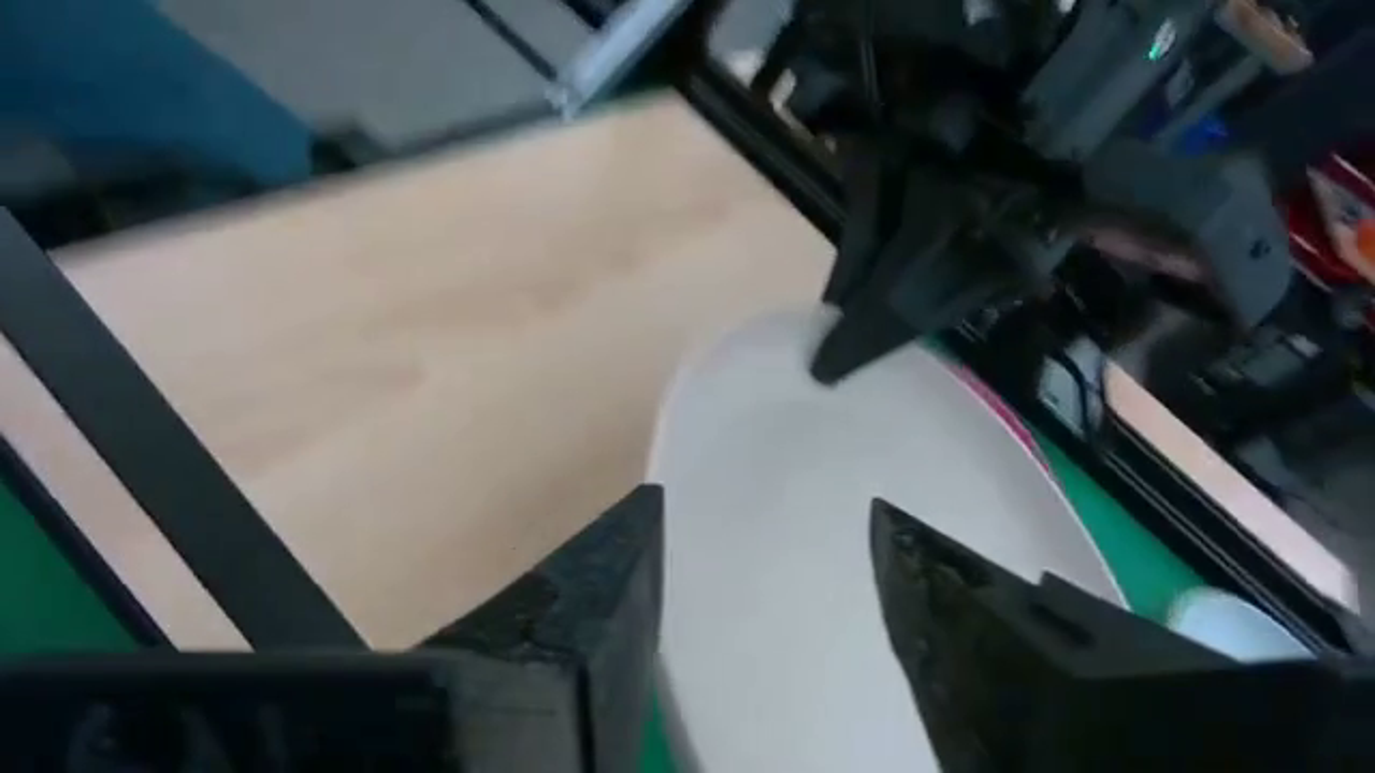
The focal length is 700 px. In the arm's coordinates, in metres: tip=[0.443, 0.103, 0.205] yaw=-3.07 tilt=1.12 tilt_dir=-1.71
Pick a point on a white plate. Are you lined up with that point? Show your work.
White plate: at (780, 449)
Where the gripper would land if lowered vertically: (513, 755)
Error right in the picture ~ 0.056 m
Error up in the picture ~ 0.082 m
Picture right, in the arm's axes = (cos(yaw), sin(yaw)) = (cos(-3.07), sin(-3.07)) = (-0.997, -0.072)
Picture up, in the arm's axes = (-sin(yaw), cos(yaw)) = (0.072, -0.997)
Move = error right * picture right + error up * picture up = 0.056 * (-0.997, -0.072) + 0.082 * (0.072, -0.997) = (-0.050, -0.086) m
New position = tip + move = (0.443, 0.103) + (-0.050, -0.086) = (0.393, 0.017) m
Distance to move = sqrt((-0.050)**2 + (-0.086)**2) = 0.099 m
Lined up (within 0.02 m)? 0.099 >= 0.02, so no
